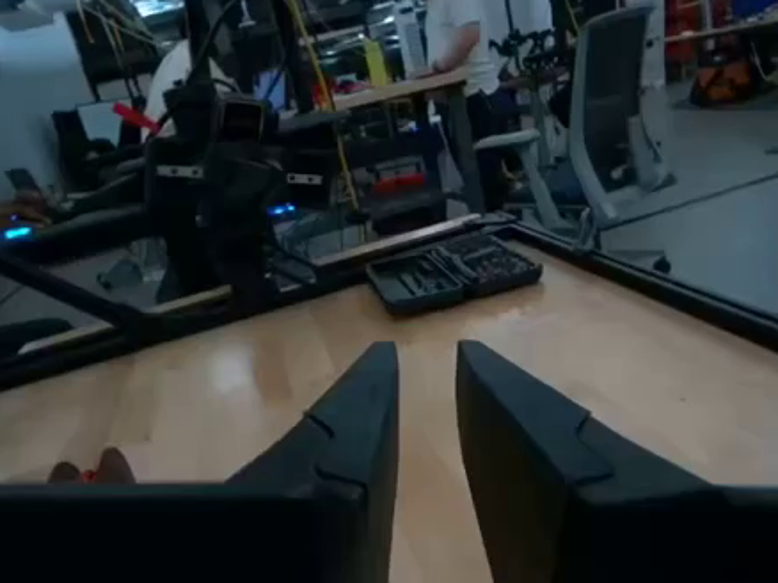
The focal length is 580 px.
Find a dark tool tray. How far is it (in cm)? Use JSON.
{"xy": [466, 269], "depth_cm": 67.0}
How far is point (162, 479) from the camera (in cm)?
43.9
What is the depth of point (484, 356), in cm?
9.8
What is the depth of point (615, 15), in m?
1.911
